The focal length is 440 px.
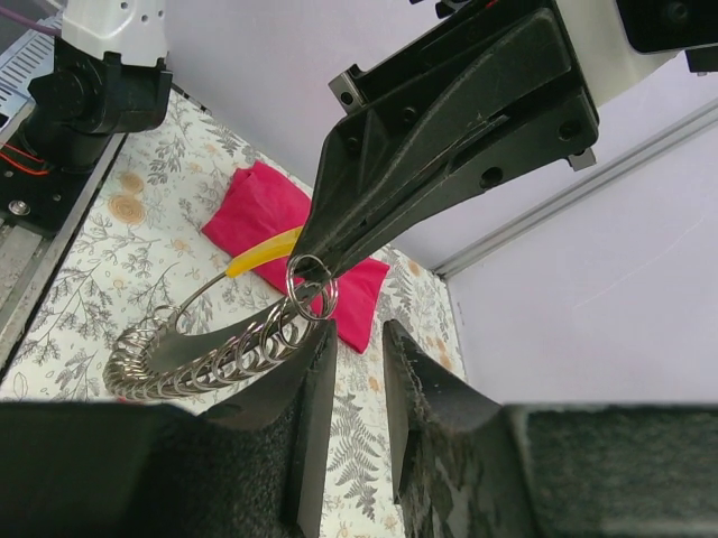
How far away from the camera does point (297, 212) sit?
0.673m

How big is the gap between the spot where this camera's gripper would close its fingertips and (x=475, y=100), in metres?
0.089

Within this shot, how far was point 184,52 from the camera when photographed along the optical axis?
663 mm

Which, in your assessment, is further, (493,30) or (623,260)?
(623,260)

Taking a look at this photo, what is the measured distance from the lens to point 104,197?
1.515ft

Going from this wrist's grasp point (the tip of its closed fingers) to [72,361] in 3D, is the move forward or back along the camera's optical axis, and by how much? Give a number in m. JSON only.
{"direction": "forward", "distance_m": 0.214}

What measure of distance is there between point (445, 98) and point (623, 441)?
142 mm

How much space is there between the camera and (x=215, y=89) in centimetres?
70.8

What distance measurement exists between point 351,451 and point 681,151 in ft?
2.553

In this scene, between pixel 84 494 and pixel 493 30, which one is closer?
pixel 84 494

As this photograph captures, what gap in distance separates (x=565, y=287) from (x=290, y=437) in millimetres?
883

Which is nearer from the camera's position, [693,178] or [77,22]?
[77,22]

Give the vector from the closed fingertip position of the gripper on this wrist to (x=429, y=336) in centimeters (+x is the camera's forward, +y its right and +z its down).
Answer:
(69.6, 12.8, 10.2)

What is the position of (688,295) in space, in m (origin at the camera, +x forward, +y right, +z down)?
(0.683, 0.512, 0.033)

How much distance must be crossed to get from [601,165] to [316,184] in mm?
855

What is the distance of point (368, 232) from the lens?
160 millimetres

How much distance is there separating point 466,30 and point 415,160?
5.3 cm

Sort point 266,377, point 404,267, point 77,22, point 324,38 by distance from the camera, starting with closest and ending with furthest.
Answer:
point 266,377
point 77,22
point 324,38
point 404,267

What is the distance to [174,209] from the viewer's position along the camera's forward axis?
1.722 feet

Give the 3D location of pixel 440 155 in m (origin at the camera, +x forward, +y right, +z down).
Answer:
(0.160, 0.028, -0.043)

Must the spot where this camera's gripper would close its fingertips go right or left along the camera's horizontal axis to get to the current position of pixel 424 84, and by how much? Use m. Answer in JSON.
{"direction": "right", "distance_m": 0.025}

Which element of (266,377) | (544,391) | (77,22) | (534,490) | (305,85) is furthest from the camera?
(544,391)

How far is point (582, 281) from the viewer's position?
82.0 centimetres

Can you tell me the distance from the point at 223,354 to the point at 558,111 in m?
0.143

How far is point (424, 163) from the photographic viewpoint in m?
0.158

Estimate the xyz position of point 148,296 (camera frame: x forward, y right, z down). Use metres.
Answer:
(0.444, -0.218, 0.023)

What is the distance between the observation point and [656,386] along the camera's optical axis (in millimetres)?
662
